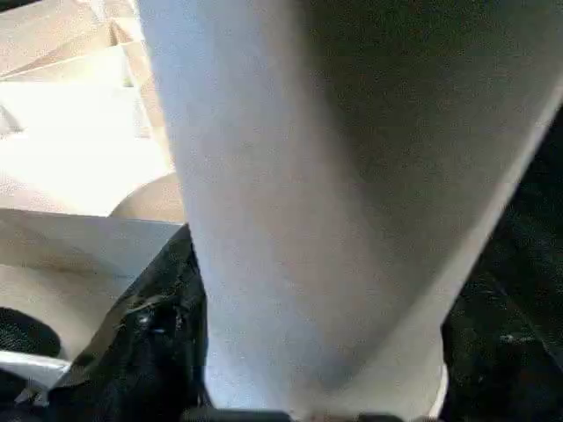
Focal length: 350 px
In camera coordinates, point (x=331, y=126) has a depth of 0.042 meters.
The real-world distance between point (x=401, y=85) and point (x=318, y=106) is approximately 0.010 meters.
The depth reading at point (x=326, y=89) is 0.039 meters.
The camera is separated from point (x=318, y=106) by 0.041 meters.
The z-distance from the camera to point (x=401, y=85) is 0.039 meters.
